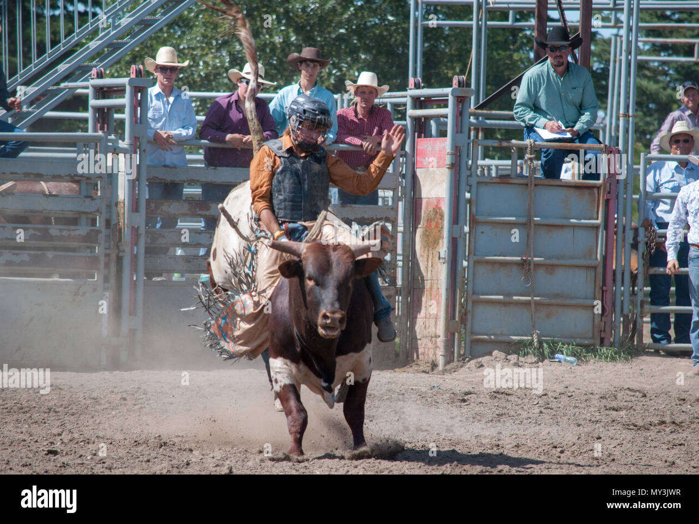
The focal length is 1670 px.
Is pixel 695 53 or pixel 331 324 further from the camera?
pixel 695 53

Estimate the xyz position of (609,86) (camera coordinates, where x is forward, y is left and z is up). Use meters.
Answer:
(22.70, -3.54, 2.39)

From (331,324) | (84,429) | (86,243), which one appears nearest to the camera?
(331,324)

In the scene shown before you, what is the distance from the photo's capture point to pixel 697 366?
17.0 meters

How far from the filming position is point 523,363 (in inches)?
678

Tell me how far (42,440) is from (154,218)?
24.5ft

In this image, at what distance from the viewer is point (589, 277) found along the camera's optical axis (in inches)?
707

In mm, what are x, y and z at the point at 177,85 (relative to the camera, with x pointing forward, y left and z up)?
(37847, 3889, 4002)

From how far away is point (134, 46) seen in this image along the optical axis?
22174 mm

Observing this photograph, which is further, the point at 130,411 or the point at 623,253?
the point at 623,253

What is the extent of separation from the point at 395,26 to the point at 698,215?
889 inches

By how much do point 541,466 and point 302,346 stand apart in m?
1.75

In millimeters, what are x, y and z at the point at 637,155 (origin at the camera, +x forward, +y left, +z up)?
(48868, -8420, 3107)

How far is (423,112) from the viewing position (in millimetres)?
18359

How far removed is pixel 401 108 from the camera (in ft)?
70.2

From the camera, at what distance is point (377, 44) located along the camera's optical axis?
38.8m

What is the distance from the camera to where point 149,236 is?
715 inches

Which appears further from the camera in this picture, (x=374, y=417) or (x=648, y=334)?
(x=648, y=334)

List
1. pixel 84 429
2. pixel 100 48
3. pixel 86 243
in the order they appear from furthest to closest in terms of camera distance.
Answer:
pixel 100 48
pixel 86 243
pixel 84 429

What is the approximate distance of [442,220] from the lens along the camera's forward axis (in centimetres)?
1798

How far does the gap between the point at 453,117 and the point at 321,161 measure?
5.60 m

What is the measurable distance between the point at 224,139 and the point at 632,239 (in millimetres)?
4707

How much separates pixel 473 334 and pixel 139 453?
7356mm
